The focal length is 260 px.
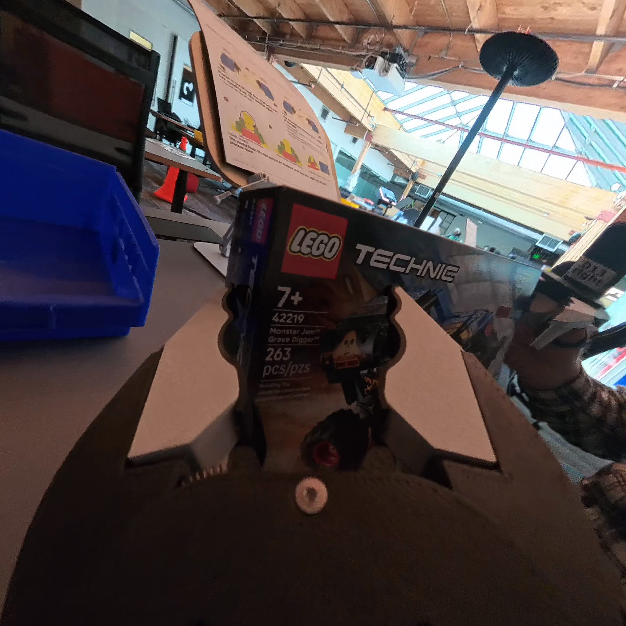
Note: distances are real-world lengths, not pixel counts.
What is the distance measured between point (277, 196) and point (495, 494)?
0.107 meters

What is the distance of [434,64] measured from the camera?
4.024m

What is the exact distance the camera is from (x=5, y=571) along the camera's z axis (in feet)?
0.402

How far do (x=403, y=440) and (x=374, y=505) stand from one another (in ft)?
0.072

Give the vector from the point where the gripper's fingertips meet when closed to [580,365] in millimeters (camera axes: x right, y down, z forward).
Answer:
(364, 87, 206)

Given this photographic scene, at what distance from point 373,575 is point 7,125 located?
1.611 m

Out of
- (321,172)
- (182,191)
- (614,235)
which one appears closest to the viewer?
(614,235)

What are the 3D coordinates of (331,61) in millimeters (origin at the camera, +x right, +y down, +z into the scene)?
(346, -4732, 4934)

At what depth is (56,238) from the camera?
1.146 feet

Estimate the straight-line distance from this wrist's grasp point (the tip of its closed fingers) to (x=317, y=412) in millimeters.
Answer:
74

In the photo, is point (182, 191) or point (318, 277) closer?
point (318, 277)

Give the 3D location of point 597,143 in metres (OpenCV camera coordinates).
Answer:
(4.605, -2.742, 4.251)

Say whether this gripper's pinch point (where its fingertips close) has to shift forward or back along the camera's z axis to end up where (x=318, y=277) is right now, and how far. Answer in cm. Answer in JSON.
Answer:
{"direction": "back", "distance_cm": 3.1}

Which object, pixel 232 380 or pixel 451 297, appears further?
pixel 451 297

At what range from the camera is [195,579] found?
0.040 meters

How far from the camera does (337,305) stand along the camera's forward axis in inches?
5.21

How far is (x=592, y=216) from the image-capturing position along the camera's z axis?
15.846ft

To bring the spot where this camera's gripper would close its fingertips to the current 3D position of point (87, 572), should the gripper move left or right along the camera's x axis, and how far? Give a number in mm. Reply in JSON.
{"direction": "left", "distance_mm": 35}

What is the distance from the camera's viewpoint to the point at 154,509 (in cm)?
4.7

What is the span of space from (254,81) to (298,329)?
52.2cm

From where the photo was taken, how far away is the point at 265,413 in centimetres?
13.9

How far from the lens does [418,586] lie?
0.039 meters

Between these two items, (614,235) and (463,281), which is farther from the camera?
(614,235)

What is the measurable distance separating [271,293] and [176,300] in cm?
29.1

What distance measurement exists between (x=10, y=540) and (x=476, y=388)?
0.224m

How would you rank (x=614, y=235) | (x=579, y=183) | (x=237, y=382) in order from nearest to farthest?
(x=237, y=382), (x=614, y=235), (x=579, y=183)

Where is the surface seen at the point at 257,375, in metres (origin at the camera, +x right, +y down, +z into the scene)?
(-0.027, 0.030, 0.126)
